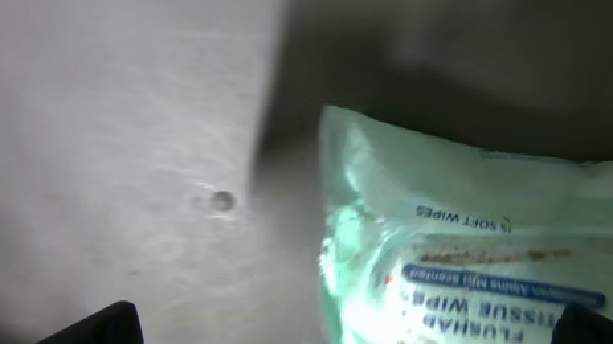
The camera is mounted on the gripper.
The spot at pixel (592, 319) vs the spot at pixel (256, 101), which is nearer the lens?
spot at pixel (592, 319)

Using depth, how far is the wipes pack at pixel (540, 282) from the spot at pixel (592, 319) in cm? Leave out the unit.
1.8

Is the wipes pack at pixel (540, 282) less than 4 cm from the camera? (yes/no)
no

What distance separates the spot at pixel (49, 207) from the camera in cm? Leave out the unit.
14.4

For this image, determine the depth of the spot at pixel (277, 295). Give it in cm. Leave out the unit.
14.3

